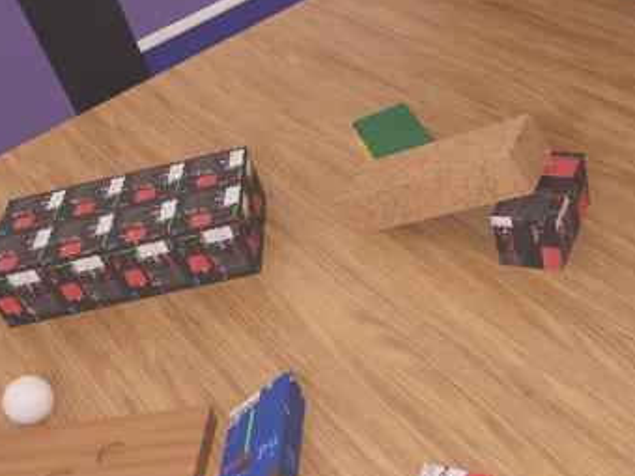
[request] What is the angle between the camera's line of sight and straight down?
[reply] Roughly 53°
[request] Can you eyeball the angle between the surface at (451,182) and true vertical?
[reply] Roughly 0°
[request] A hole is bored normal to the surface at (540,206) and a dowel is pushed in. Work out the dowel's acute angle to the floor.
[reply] Roughly 90°
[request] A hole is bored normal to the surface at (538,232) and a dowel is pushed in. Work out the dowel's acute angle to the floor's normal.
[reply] Roughly 90°
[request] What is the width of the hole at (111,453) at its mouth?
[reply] Roughly 0.02 m
